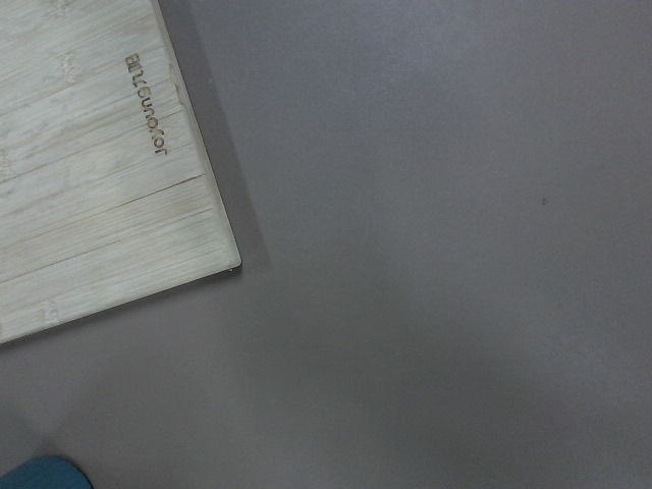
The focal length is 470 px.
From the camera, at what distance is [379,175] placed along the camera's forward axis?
311mm

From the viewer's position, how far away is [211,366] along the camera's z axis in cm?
34.0

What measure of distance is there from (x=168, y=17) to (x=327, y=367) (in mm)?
268

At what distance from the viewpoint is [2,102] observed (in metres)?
0.338

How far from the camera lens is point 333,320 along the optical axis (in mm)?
322

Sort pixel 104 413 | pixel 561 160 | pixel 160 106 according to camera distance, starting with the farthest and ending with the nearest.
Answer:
pixel 104 413, pixel 160 106, pixel 561 160

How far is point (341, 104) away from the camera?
0.313m

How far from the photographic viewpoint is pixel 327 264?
0.321m

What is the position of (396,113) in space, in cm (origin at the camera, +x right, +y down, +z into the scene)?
(4.5, -8.4, 30.7)

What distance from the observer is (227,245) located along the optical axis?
316mm

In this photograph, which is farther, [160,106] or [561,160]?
[160,106]

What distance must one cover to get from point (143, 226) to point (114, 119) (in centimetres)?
7.6

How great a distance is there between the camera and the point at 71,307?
33.8 centimetres

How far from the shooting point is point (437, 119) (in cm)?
30.3

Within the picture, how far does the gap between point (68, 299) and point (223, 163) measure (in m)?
0.148

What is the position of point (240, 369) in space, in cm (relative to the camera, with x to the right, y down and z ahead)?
(-6.2, 9.0, 33.6)

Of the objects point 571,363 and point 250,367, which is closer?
point 571,363

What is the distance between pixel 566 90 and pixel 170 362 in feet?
1.062

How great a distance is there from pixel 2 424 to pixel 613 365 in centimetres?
45.2

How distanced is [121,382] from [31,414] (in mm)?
86

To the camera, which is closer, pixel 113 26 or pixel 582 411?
pixel 582 411

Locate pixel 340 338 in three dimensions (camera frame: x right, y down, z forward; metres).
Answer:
(0.009, 0.066, 0.322)

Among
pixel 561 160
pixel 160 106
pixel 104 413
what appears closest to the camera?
pixel 561 160
